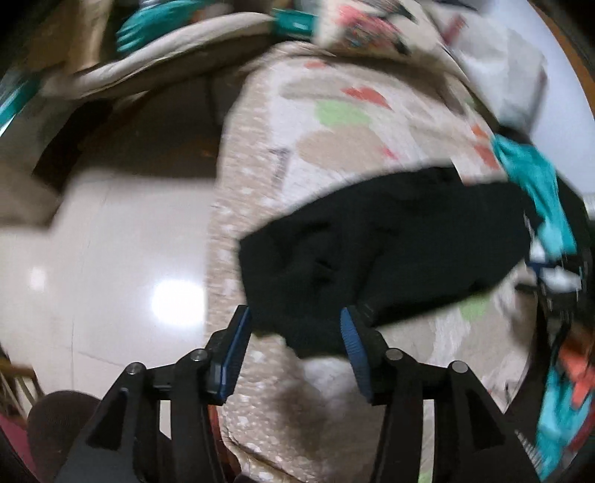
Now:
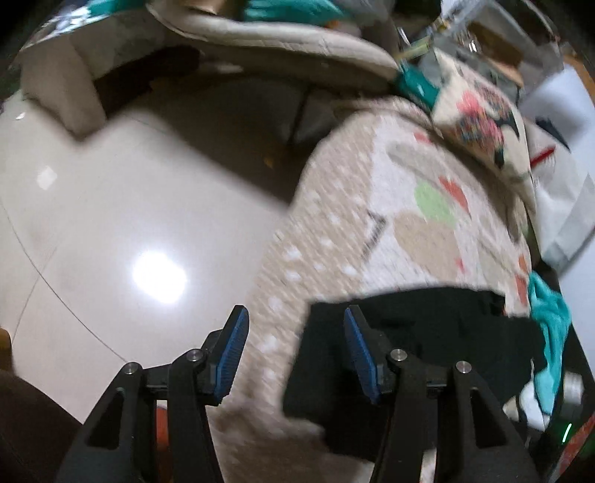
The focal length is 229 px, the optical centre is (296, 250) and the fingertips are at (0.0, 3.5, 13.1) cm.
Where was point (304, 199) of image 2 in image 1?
[222, 167]
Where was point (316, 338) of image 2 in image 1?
[253, 259]
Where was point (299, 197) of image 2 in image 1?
[219, 168]
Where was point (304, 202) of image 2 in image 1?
[222, 170]
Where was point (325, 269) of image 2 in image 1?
[249, 211]
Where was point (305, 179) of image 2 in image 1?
[220, 152]
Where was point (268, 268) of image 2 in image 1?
[212, 232]
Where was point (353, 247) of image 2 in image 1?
[265, 182]
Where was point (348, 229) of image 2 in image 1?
[258, 171]
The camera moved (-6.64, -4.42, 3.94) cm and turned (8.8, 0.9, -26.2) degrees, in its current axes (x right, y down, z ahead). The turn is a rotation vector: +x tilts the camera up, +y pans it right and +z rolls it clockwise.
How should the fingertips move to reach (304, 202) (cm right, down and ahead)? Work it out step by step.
Match in image 1: (222, 170)
Lens distortion: small
Without the rotation = (222, 170) rotated by (-8.8, -0.9, 26.2) degrees = (255, 183)
Shift in x = 255 - 304 = -49 px
Pixels from centre = 255 - 296 = -41 px
Depth = (focal length * move right - pixels from centre * move ahead) / shift = (229 * (-6.64) - (-41) * 3.94) / (-49) = (-1520.56 - (-161.54)) / (-49) = -1359.02 / (-49) = 27.7 cm
Right of the camera: about 0.9 cm
Down from the camera: about -6.0 cm
Offset = (right, down, depth) - fingertips = (0.9, -6.0, 27.7) - (0.0, 3.5, 13.1) = (0.9, -9.5, 14.6) cm
If I closed now, would that point be between the fingertips? no
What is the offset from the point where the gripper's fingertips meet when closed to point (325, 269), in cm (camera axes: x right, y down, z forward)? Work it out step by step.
Match in image 1: (249, 211)
Lens distortion: small
Without the rotation = (249, 211) rotated by (-8.8, -0.9, 26.2) degrees = (260, 228)
Shift in x = 260 - 325 = -65 px
Pixels from centre = 260 - 296 = -36 px
Depth = (focal length * move right - pixels from centre * move ahead) / shift = (229 * (-6.64) - (-36) * 3.94) / (-65) = (-1520.56 - (-141.84)) / (-65) = -1378.72 / (-65) = 21.2 cm
Right of the camera = (x - centre x) * depth / focal length = (325 - 296) * 21.2 / 229 = 2.7 cm
Down from the camera = (y - centre y) * depth / focal length = (269 - 250) * 21.2 / 229 = 1.8 cm
Offset = (right, down, depth) - fingertips = (2.7, 1.8, 21.2) - (0.0, 3.5, 13.1) = (2.7, -1.7, 8.1) cm
If I closed now, would that point be between the fingertips? no
